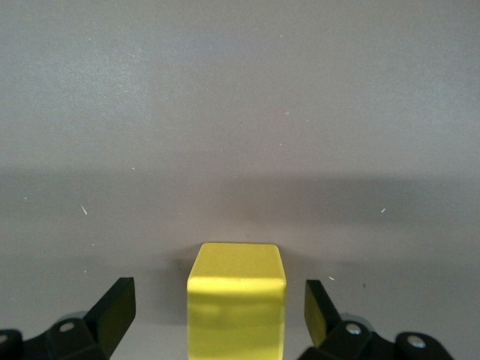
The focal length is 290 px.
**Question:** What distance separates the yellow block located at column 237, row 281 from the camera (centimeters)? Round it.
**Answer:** About 15 centimeters.

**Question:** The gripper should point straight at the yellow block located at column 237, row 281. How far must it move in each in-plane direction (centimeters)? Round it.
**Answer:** Move the gripper 1 centimeter to the right and 1 centimeter up.

